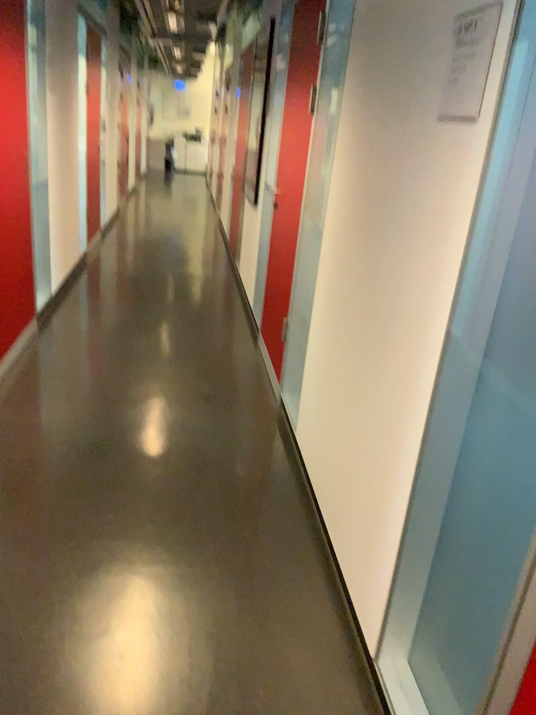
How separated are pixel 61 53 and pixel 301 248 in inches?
103

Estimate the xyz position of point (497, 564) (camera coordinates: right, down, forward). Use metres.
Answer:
(0.49, 0.46, 1.27)

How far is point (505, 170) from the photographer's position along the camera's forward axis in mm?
1171

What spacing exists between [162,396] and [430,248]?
215 cm

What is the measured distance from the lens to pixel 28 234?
3443 millimetres

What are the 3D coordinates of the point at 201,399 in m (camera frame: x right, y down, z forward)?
(-0.36, 0.27, 3.28)

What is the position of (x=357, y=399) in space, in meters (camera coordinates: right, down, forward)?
(0.29, 0.16, 1.89)

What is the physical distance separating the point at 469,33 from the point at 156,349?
9.68 feet

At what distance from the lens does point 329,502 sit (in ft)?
6.81

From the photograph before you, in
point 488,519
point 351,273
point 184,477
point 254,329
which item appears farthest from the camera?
point 254,329

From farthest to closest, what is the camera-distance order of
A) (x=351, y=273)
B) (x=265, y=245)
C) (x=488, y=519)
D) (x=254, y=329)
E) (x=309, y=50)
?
1. (x=254, y=329)
2. (x=265, y=245)
3. (x=309, y=50)
4. (x=351, y=273)
5. (x=488, y=519)

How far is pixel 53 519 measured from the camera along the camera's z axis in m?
2.19

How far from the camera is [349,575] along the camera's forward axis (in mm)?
1865

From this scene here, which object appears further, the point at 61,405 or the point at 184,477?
the point at 61,405

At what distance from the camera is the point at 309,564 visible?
6.91ft

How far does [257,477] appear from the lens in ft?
8.57

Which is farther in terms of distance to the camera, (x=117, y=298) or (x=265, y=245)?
(x=117, y=298)

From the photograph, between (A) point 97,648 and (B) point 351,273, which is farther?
(B) point 351,273

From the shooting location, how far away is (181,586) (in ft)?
6.39

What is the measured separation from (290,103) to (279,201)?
55 cm

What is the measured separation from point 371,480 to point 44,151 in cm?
321

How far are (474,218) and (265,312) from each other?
2597mm

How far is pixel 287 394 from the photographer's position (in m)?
2.96
